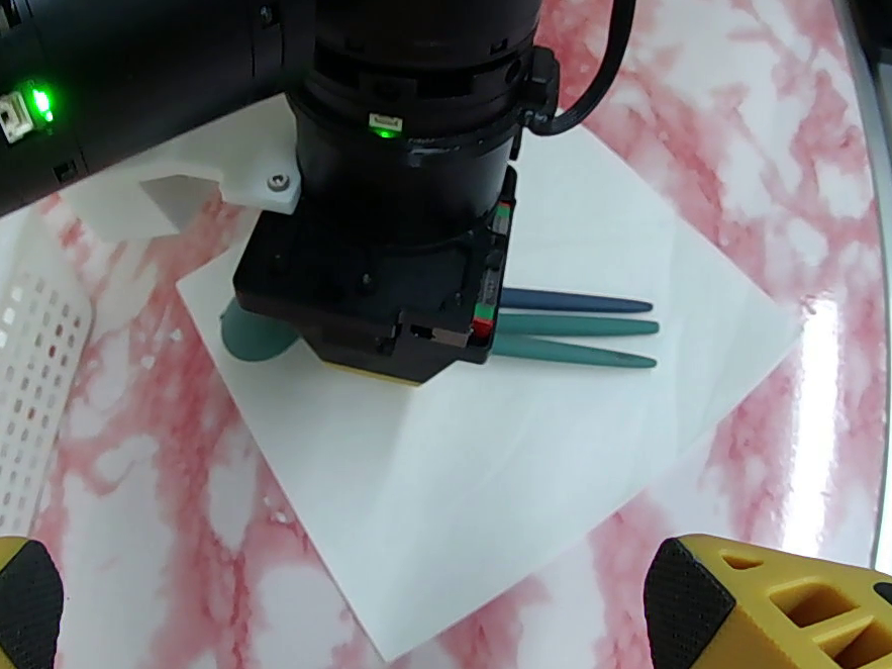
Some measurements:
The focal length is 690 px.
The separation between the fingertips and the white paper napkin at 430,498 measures 16.1 cm.
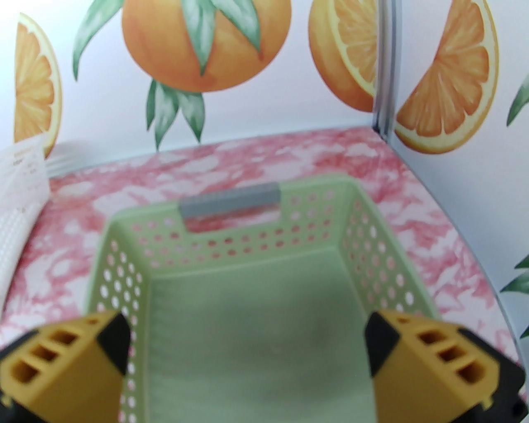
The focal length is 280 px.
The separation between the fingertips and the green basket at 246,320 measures 13.2 cm.
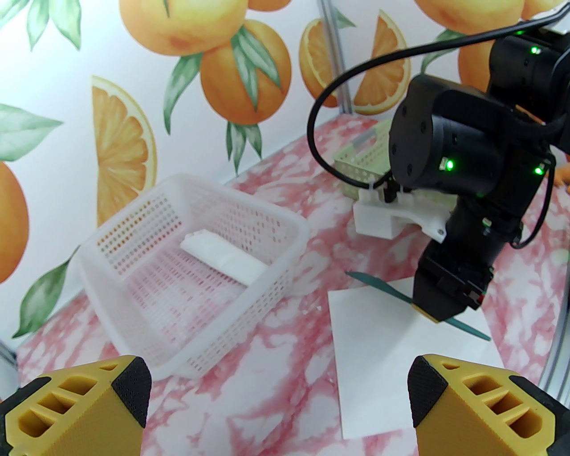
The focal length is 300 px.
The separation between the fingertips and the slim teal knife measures 33.4 cm.
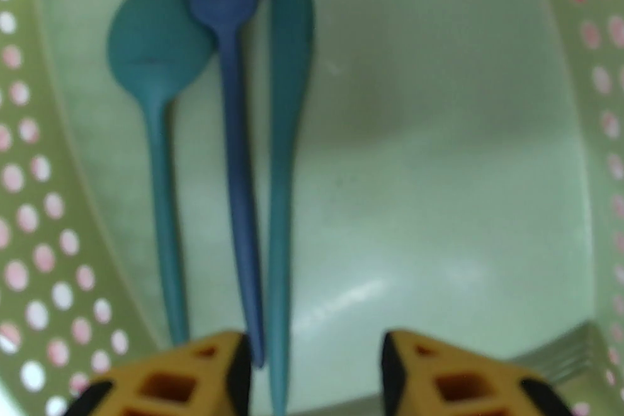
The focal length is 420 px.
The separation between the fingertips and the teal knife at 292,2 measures 10.4 cm.
